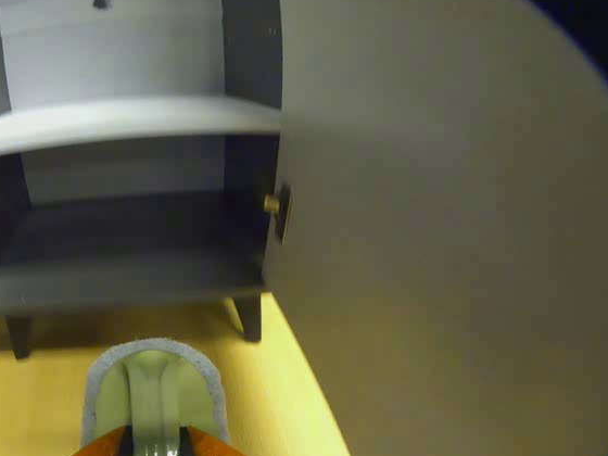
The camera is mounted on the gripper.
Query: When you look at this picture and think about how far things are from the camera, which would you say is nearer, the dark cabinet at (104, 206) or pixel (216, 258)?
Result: pixel (216, 258)
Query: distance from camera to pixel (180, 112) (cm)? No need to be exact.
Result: 32
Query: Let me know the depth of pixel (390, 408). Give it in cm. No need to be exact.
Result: 21
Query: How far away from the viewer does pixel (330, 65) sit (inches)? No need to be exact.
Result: 10
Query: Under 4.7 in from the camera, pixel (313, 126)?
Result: no
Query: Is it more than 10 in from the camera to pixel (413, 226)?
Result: no
